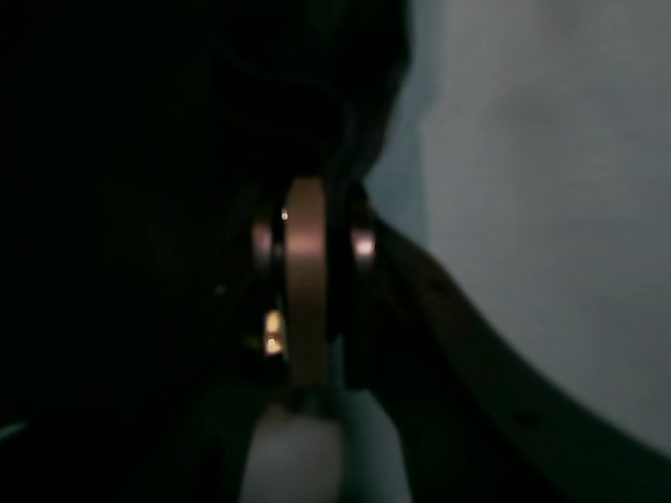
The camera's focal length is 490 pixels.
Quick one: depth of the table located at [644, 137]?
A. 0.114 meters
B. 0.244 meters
A

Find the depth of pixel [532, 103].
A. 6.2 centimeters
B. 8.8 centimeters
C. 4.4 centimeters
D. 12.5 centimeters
D

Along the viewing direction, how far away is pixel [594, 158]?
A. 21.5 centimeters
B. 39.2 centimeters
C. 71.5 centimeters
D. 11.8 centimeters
D

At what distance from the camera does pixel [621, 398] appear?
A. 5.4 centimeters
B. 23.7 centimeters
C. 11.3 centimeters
C

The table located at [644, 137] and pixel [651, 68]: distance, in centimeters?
1.6 centimeters

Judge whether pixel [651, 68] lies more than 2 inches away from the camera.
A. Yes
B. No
A

